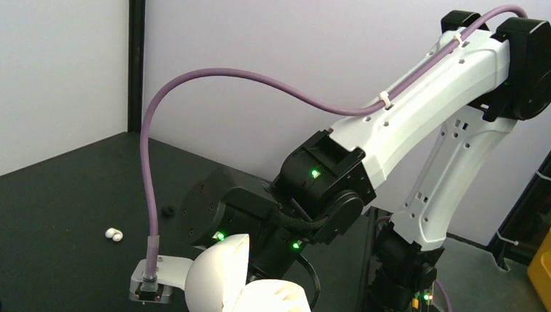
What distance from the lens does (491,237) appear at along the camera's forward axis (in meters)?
0.737

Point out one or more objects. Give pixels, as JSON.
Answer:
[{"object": "case", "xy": [250, 296]}]

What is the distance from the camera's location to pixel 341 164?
275 millimetres

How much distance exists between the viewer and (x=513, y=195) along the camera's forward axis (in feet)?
2.274

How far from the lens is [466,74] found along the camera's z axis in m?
0.293

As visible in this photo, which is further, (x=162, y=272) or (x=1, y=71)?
(x=1, y=71)

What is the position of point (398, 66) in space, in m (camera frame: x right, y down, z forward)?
(0.266, -0.194, 0.686)

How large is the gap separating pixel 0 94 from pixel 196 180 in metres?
0.409

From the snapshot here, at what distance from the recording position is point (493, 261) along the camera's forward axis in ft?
2.292

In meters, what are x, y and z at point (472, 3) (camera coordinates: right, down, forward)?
(0.377, -0.291, 0.610)

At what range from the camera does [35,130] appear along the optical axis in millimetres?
668

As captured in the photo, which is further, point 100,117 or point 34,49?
point 100,117

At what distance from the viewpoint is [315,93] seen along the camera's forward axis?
760mm

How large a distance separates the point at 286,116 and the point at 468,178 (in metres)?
0.482

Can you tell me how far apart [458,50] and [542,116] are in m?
0.485

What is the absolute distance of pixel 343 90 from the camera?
73.9 cm

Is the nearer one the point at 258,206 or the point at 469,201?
the point at 258,206

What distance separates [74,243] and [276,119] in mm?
513
